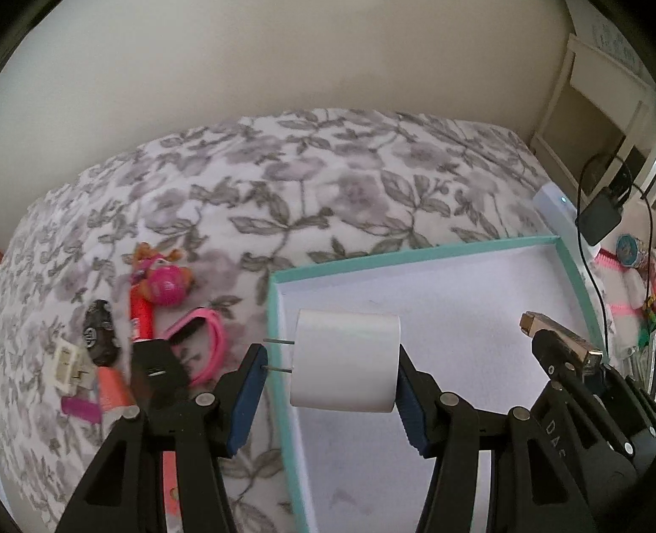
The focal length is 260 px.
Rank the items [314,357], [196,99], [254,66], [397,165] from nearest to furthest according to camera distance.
[314,357] → [397,165] → [254,66] → [196,99]

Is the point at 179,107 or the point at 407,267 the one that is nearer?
the point at 407,267

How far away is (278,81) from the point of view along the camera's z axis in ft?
1.10

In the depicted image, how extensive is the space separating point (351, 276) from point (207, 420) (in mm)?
141

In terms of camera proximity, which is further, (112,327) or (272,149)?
(272,149)

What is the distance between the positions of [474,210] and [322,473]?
27.2 cm

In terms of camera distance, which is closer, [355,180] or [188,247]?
[188,247]

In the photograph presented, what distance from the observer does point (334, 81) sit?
1.123 feet

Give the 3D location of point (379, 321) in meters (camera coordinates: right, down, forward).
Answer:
(0.020, 0.021, 0.100)

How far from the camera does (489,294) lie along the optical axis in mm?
189

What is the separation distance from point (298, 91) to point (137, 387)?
1.450ft

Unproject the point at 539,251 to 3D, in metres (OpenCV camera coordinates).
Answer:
(0.219, -0.020, 0.204)

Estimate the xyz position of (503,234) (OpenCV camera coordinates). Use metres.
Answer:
(0.184, -0.037, 0.227)

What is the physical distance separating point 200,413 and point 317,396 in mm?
45

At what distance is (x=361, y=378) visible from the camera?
9.1 centimetres

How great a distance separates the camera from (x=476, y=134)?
328 millimetres

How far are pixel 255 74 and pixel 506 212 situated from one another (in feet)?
1.34

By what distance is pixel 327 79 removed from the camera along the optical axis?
33.9cm

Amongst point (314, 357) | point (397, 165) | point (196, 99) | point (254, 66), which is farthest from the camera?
point (196, 99)

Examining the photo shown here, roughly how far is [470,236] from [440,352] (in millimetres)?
120

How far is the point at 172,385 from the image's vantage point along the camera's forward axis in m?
0.12

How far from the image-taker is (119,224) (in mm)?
246

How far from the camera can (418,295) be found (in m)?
0.19
